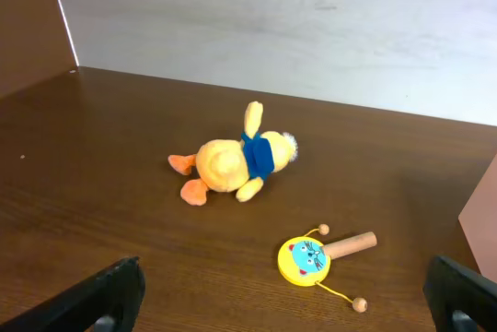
Is the wooden handle at (364, 241) inside 20 inches of the manipulator's finger tips? Return a boolean.
true
gripper has to go right for the yellow cat-face rattle drum at (305, 256)? Return a boolean.
true
Along the tool's pointing axis, how far past the tip is the yellow cat-face rattle drum at (305, 256)?
around 5.7 inches
